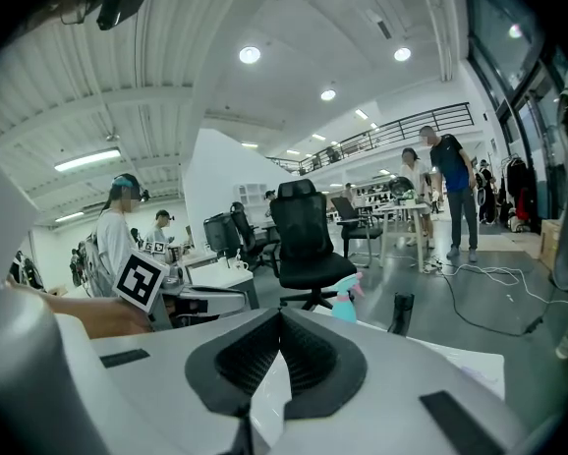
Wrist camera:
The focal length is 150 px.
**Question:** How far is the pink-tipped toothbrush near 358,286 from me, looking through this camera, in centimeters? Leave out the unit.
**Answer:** 35.5

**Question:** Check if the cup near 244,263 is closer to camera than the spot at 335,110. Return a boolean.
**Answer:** True

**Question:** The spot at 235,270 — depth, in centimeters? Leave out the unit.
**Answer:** 103.7

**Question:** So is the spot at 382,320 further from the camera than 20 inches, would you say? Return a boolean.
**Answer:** True

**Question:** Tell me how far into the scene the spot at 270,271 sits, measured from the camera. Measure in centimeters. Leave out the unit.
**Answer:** 225.3

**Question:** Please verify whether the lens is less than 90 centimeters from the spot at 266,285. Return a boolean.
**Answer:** False

